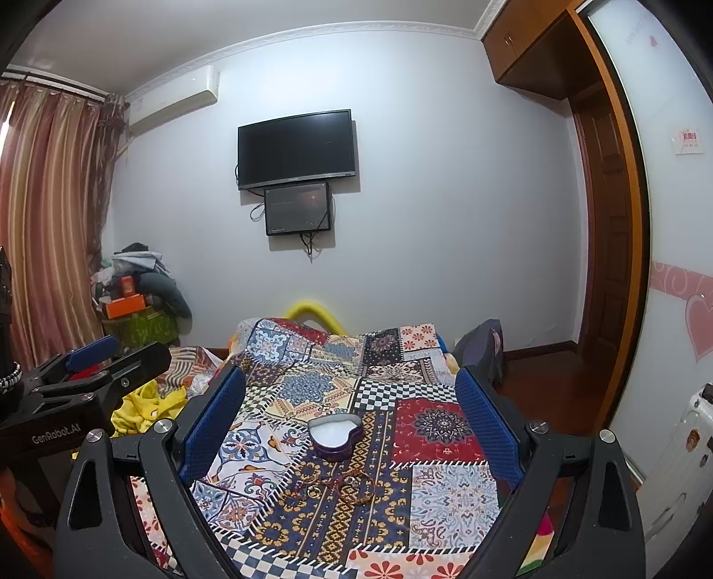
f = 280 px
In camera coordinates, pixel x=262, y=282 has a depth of 66.6 in.
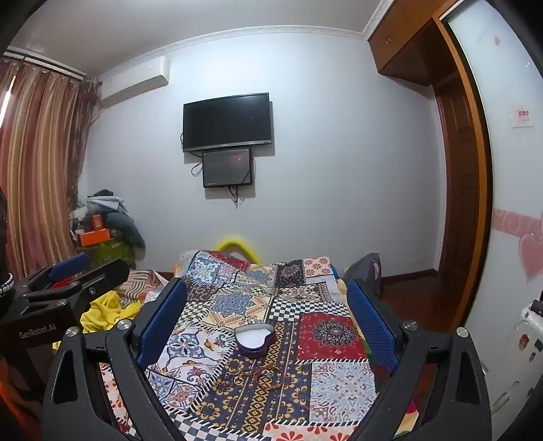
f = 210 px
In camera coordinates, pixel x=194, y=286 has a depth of 31.4 in.
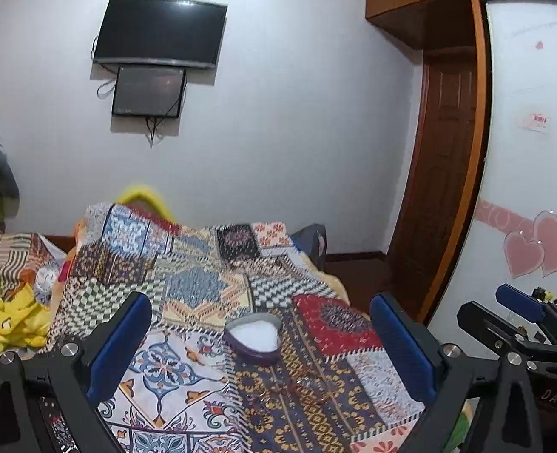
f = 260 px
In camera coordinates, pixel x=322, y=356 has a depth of 15.2 in.
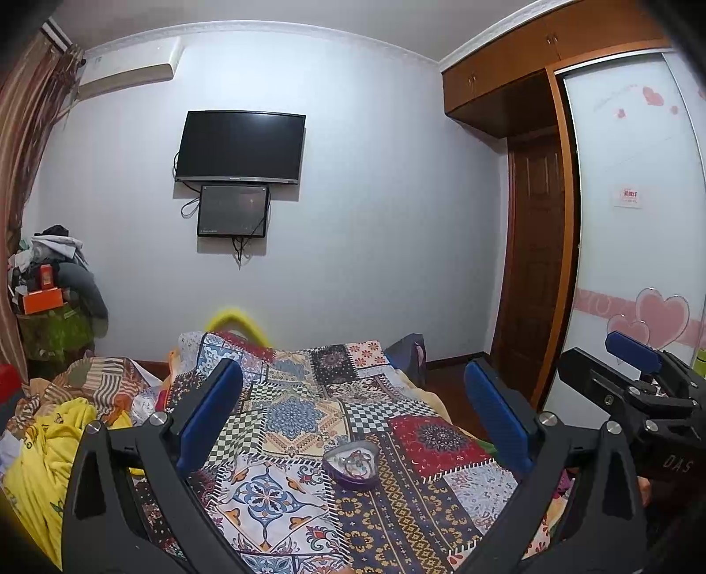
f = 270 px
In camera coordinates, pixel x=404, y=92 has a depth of 62.3 in.
